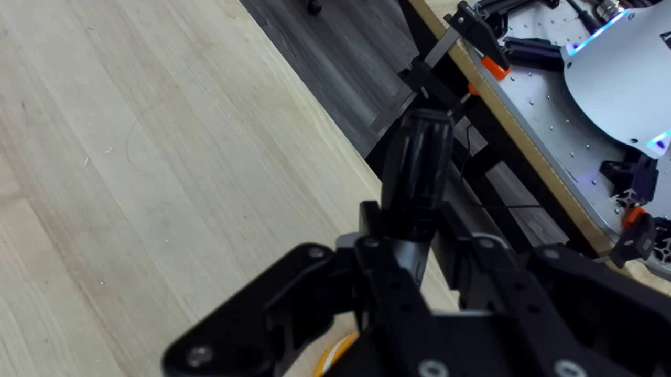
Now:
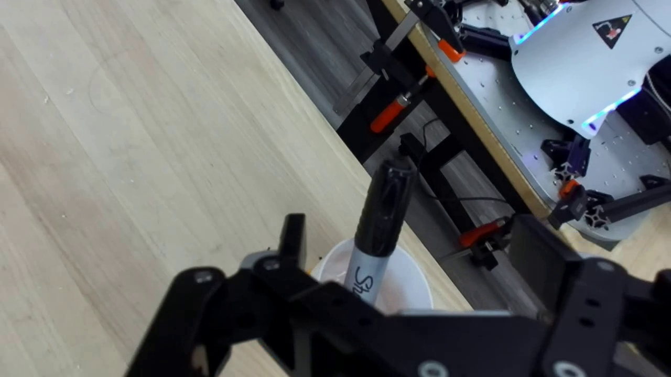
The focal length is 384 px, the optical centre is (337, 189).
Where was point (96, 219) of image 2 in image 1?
[133, 284]
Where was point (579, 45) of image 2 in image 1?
[642, 57]
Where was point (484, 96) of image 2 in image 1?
[533, 116]
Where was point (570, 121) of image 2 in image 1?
[634, 140]
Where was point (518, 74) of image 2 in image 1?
[571, 87]
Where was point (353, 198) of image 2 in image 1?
hidden
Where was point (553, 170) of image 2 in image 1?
[615, 197]
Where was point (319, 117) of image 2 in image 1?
[354, 155]
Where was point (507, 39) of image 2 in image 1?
[559, 49]
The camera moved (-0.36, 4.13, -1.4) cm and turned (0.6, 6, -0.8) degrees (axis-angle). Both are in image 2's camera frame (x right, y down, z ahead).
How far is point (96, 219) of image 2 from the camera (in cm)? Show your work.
In image 1: (133, 284)
Lens distortion: small
Without the rotation = (133, 284) rotated by (-0.6, -6, 0.8) degrees = (76, 291)
Shift in y = 291 - 219 = 72 px
Pixels from centre = 291 - 189 = 102 px
Depth = (focal length · move down - pixels from centre · move ahead) / shift = (384 · 4.13 - 102 · (-1.4)) / 72 = (1585.92 - (-142.8)) / 72 = 1728.72 / 72 = 24.0 cm
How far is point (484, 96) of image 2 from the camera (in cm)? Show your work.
In image 1: (533, 116)
Lens distortion: small
Without the rotation = (533, 116) rotated by (-0.6, -6, 0.8) degrees = (485, 126)
Shift in y = 126 - 96 = 30 px
Pixels from centre = 126 - 189 = -63 px
Depth = (focal length · move down - pixels from centre · move ahead) / shift = (384 · 4.13 - (-63) · (-1.4)) / 30 = (1585.92 - 88.2) / 30 = 1497.72 / 30 = 49.9 cm
